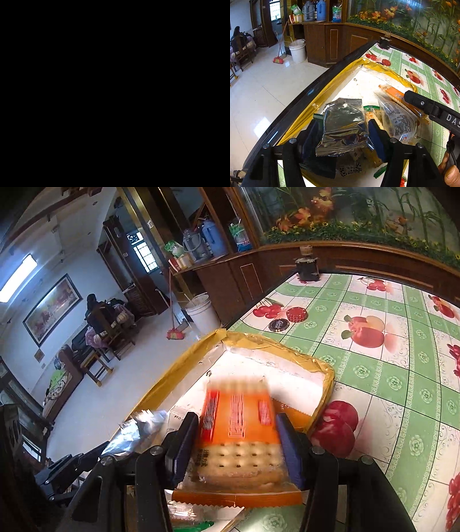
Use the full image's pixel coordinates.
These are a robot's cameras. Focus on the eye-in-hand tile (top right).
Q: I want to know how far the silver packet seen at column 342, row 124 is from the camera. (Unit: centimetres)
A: 11.2 cm
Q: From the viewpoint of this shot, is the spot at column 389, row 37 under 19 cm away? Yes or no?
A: no
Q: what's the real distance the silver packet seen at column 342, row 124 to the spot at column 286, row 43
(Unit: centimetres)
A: 230.7 cm
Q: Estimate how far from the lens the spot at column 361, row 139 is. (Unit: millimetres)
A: 101 mm
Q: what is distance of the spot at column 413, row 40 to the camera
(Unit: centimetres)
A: 86.8 cm
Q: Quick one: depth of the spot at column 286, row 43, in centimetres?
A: 168.4 cm
